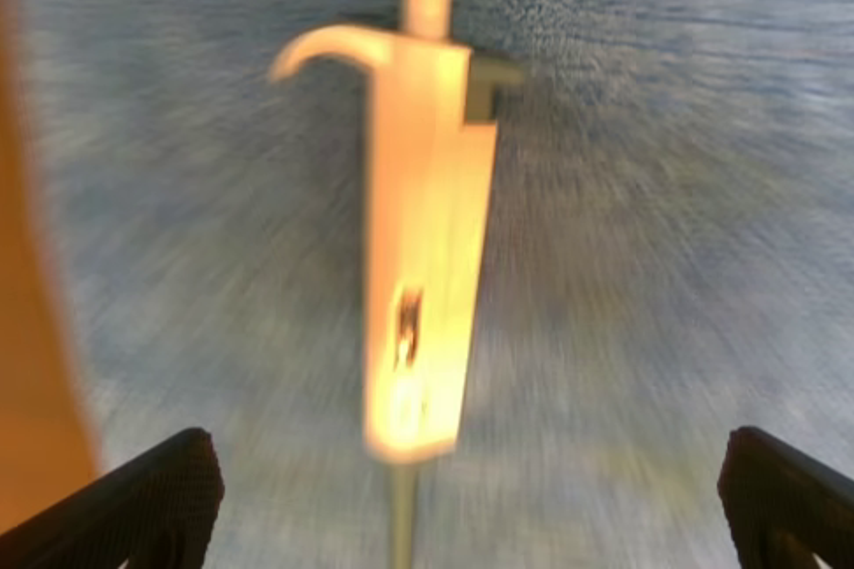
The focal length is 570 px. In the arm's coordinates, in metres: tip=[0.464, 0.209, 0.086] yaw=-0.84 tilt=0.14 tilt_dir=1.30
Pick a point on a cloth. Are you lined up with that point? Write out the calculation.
Cloth: at (758, 229)
Spot straight below the gripper: (495, 274)
Offset right in the picture ≈ 0.076 m
Offset up in the picture ≈ 0.017 m
Picture right, in the arm's axes = (cos(yaw), sin(yaw)) = (cos(-0.84), sin(-0.84)) = (0.667, -0.745)
Picture up, in the arm's axes = (-sin(yaw), cos(yaw)) = (0.745, 0.667)
Move = offset right · picture right + offset up · picture up = 0.076 · (0.667, -0.745) + 0.017 · (0.745, 0.667) = (0.063, -0.045) m
Target = tip + move = (0.464, 0.209) + (0.063, -0.045) = (0.527, 0.164) m
Length of the move = √(0.063² + (-0.045)²) = 0.077 m
Lined up (within 0.02 m)? 0.077 ≥ 0.02, so no
